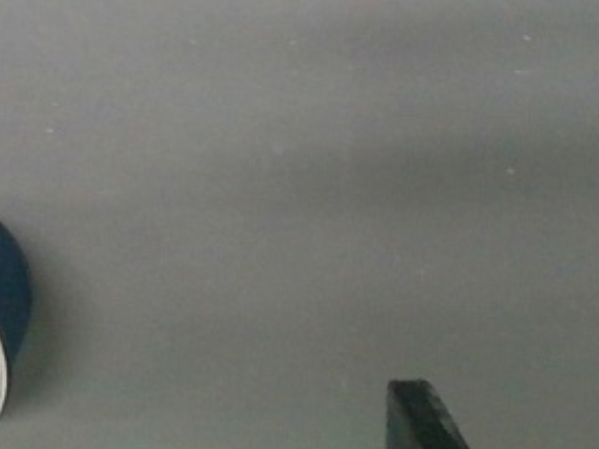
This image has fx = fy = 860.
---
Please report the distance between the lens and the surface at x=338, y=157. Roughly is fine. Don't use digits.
Five hundred forty-one millimetres.
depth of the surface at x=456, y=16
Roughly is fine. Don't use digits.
Five hundred four millimetres.
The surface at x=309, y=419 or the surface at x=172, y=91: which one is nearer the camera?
The surface at x=172, y=91.
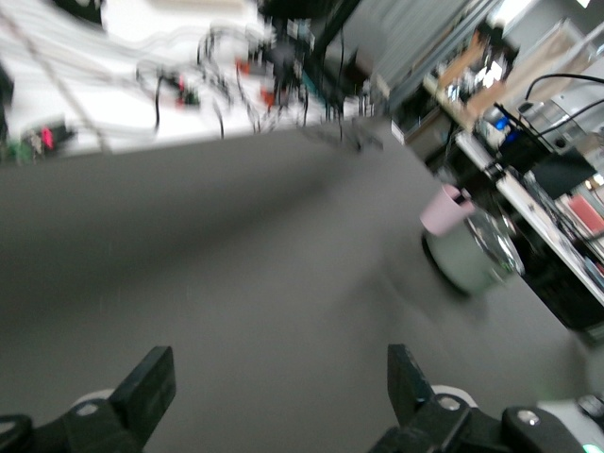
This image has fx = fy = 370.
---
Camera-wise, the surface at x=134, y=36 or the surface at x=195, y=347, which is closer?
The surface at x=195, y=347.
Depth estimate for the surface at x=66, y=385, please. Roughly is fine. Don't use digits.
Three hundred forty-five millimetres.
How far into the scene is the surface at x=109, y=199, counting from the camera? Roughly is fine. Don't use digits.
Four hundred ninety millimetres.
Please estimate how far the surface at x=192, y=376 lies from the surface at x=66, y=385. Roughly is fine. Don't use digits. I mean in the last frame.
One hundred twenty-six millimetres.
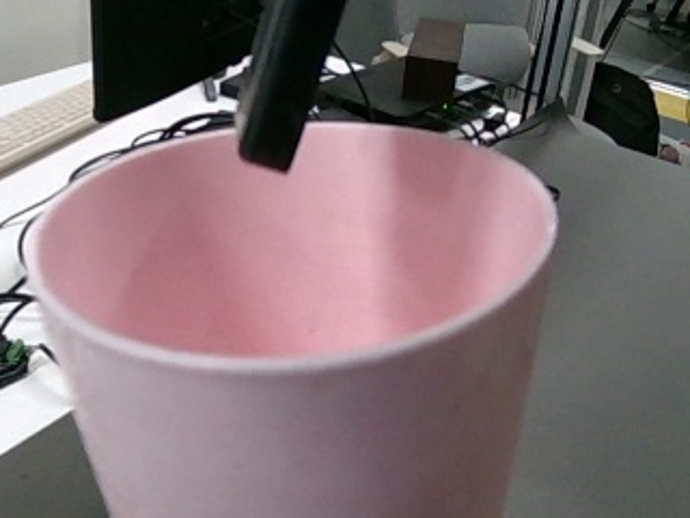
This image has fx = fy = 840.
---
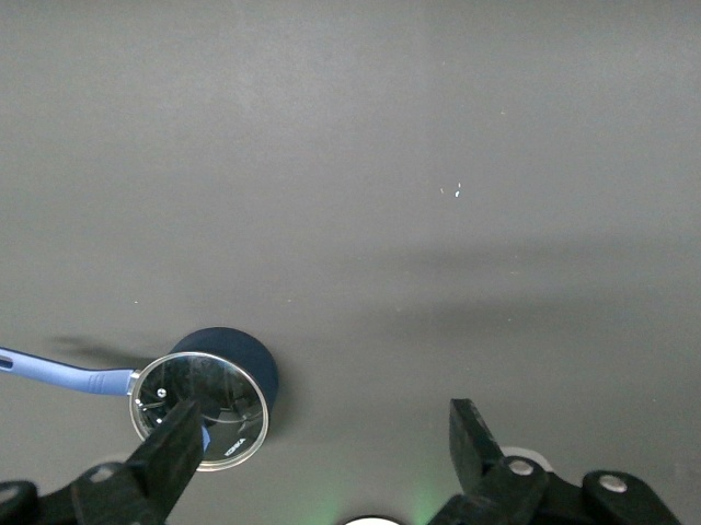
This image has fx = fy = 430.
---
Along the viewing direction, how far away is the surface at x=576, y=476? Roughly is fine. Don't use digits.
Six hundred fifteen millimetres.
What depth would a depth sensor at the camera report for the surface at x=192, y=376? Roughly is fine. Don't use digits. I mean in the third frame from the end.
Four hundred twenty-three millimetres.
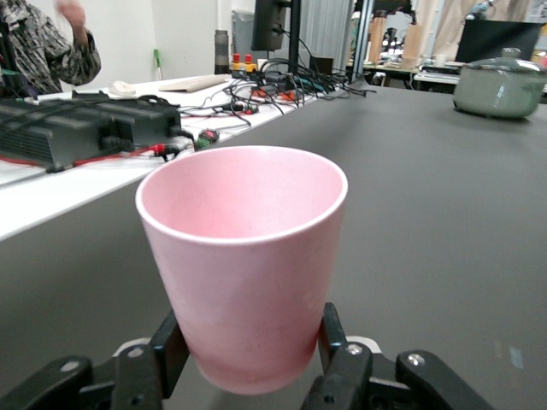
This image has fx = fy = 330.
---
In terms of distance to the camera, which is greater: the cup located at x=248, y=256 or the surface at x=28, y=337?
The surface at x=28, y=337.
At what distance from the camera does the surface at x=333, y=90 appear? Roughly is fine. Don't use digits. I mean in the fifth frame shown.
One thousand three hundred thirty-seven millimetres.
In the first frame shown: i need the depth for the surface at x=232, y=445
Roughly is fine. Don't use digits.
Six hundred thirty-eight millimetres.
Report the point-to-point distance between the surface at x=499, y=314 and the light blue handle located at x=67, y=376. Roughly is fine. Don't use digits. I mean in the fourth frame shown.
Five hundred forty-one millimetres.
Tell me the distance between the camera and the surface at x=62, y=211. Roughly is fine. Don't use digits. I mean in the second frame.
Four hundred forty-one millimetres.
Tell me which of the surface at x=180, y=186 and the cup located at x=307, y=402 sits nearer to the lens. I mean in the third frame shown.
The cup located at x=307, y=402.
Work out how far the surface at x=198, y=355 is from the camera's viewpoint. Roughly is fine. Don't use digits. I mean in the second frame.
Four hundred forty-one millimetres.
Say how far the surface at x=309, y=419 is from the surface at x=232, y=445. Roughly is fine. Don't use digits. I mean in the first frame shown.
Sixty millimetres.
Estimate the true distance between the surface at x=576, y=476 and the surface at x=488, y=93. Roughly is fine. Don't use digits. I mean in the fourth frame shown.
Five hundred forty-nine millimetres.
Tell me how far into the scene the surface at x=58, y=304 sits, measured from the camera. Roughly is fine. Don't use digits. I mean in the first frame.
Five hundred seventy-nine millimetres.
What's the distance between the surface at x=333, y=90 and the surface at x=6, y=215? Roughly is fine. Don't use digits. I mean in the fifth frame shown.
One thousand two hundred sixteen millimetres.
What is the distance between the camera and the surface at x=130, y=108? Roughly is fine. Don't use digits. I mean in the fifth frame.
Six hundred one millimetres.
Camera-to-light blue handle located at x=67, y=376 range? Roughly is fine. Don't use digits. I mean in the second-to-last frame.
Five hundred four millimetres.
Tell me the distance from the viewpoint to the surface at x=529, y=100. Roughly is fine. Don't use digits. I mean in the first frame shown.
Five hundred thirty-one millimetres.
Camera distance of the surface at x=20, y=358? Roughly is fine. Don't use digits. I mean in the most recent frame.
Two hundred two millimetres.
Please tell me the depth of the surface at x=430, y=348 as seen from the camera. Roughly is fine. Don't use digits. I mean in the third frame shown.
Eighty-five millimetres.
